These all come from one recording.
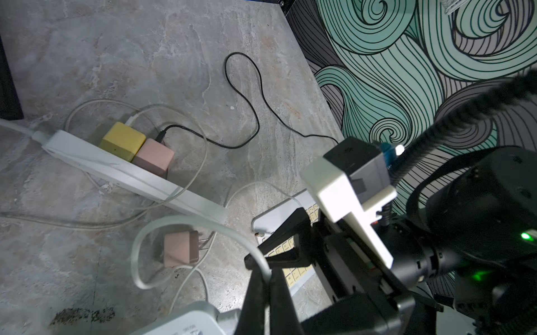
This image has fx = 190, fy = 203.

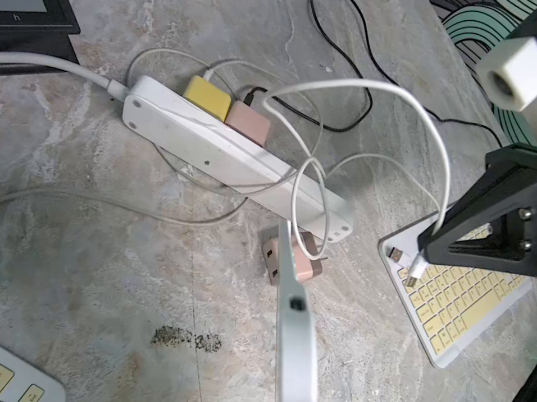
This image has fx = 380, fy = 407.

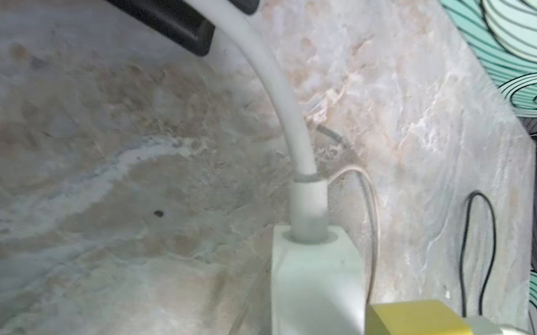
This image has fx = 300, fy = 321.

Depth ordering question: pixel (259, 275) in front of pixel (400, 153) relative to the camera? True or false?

True

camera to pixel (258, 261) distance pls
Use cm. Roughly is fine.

15 centimetres

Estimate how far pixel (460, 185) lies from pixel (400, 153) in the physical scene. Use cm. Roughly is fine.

11 centimetres

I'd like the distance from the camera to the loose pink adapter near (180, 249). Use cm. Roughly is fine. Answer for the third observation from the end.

26 centimetres

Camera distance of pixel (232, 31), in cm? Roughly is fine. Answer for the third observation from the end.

44 centimetres

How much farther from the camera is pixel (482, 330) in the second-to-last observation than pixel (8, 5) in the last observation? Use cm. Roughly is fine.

33 centimetres

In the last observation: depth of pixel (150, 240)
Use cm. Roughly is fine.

12 centimetres

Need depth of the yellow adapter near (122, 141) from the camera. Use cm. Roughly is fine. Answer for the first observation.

26 centimetres

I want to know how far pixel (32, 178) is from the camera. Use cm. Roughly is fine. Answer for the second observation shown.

31 centimetres

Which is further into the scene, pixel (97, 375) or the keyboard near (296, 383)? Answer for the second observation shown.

Pixel (97, 375)

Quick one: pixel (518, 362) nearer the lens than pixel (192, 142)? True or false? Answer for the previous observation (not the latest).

False

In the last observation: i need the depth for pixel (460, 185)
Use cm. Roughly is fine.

28 centimetres

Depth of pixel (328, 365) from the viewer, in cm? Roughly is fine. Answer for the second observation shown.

34 centimetres

